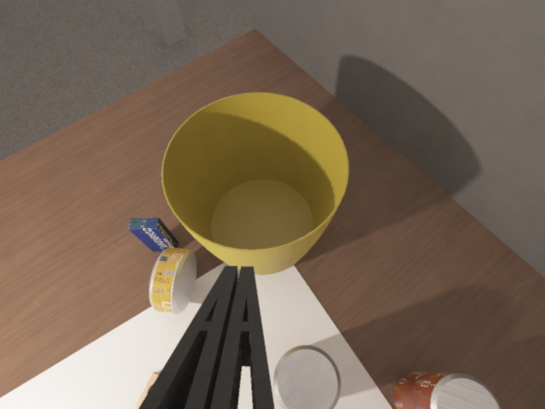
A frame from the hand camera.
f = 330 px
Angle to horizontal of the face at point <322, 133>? 86°
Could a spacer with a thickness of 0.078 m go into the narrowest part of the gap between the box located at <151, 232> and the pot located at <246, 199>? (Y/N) N
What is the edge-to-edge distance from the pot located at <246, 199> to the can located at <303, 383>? 0.090 m
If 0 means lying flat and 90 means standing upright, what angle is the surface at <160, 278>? 11°
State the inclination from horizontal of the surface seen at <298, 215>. 0°
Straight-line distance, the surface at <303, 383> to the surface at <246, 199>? 0.295 m
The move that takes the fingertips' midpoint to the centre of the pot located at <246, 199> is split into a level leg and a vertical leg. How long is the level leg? 0.178 m
